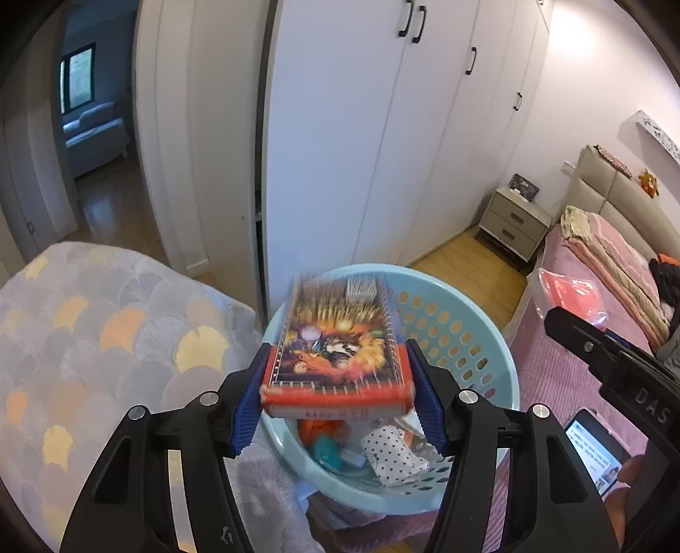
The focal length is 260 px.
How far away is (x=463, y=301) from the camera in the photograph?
0.30m

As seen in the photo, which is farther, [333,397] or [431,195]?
[431,195]

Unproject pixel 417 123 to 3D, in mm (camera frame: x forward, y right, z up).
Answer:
(663, 231, 476)

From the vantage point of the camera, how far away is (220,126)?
0.50 metres

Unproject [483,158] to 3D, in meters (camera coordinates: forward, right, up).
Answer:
(1.192, 0.802, 0.691)

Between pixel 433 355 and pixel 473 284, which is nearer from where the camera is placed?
pixel 433 355

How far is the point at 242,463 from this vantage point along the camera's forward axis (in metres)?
0.13

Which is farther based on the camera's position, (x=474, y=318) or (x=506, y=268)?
(x=506, y=268)

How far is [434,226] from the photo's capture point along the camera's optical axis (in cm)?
132.5

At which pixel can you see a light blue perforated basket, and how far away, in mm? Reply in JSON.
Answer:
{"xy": [459, 336], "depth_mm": 311}

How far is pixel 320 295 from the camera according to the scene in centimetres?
13.9

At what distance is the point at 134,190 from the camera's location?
5.657ft

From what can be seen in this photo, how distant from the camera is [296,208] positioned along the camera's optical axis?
561 millimetres

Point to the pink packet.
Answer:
(570, 293)

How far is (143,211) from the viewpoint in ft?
5.03

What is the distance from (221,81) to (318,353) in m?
0.64

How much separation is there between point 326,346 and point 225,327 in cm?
13.9

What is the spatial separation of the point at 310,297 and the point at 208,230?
38.14 inches

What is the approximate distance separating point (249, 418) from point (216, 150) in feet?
2.30
